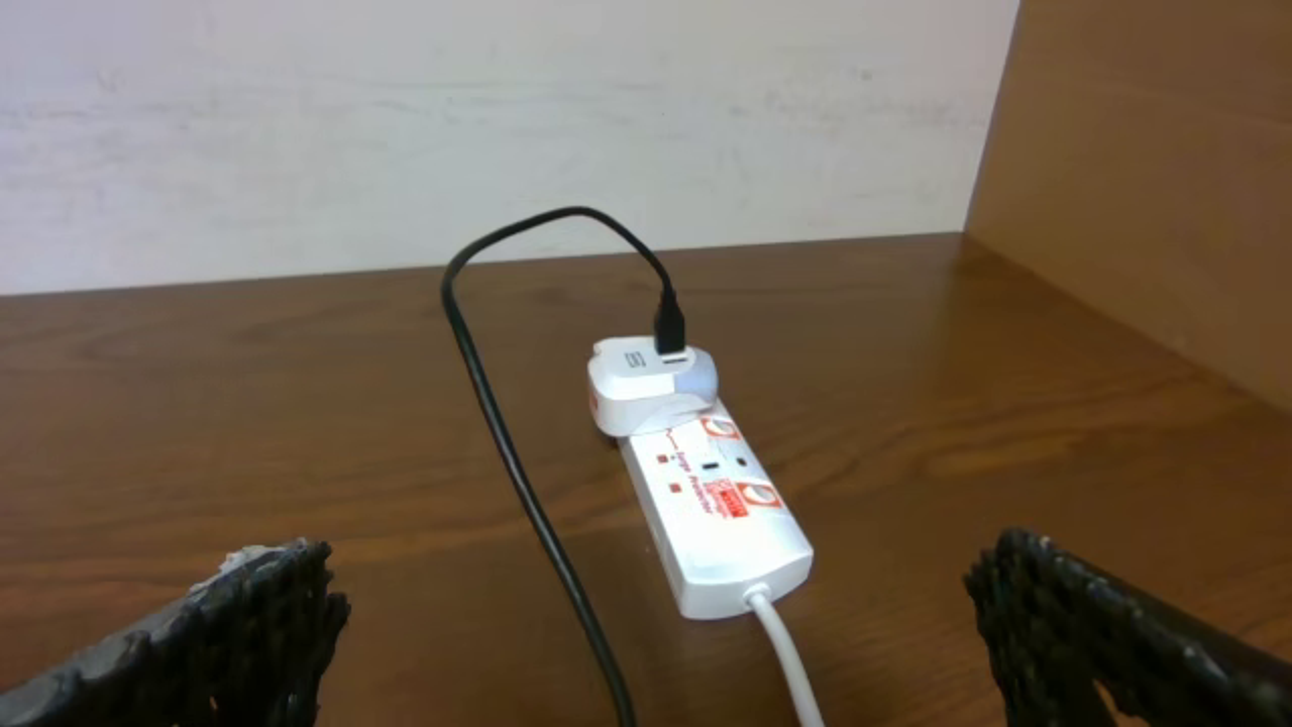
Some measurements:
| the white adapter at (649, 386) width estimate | 0.068 m |
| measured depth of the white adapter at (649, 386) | 0.349 m |
